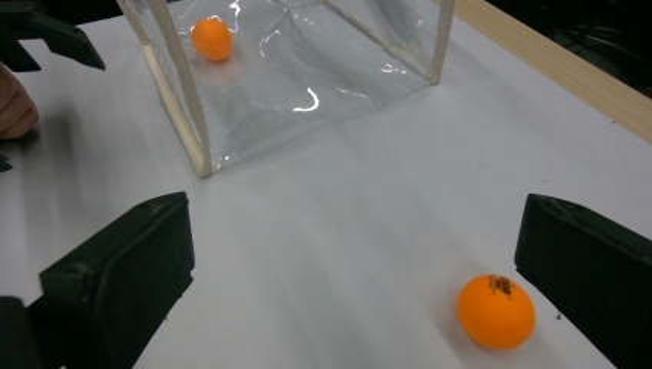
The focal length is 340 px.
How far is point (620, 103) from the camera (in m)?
0.347
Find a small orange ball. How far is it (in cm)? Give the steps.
Position in the image: (495, 312)
Edges: (470, 338), (520, 288)
Span in the image = √((520 - 470)² + (338 - 288)²) = 71 px
Actual span ≈ 3.9 cm
Depth = focal length · actual span / span in the image = 340 · 3.9 / 71 = 18.7 cm
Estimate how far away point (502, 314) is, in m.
0.172
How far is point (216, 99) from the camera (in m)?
0.315
